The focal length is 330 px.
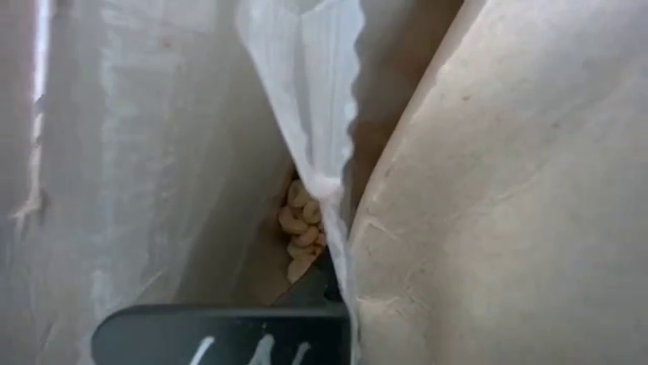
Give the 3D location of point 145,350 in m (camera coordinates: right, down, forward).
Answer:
(-0.020, 0.018, 0.035)

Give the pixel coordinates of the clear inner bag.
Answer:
[303, 112]

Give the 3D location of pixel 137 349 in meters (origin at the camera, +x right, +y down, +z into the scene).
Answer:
(-0.021, 0.018, 0.035)

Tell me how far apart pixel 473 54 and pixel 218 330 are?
0.205 ft

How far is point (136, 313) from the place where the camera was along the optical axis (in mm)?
34

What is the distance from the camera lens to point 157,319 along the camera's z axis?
0.04 metres

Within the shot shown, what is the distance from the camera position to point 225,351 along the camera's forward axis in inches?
1.38

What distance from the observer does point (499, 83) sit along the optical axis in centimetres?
6.2

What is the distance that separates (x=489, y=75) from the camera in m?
0.06

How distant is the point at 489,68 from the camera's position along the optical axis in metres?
0.06

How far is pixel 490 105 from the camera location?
63mm

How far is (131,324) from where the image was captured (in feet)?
0.11
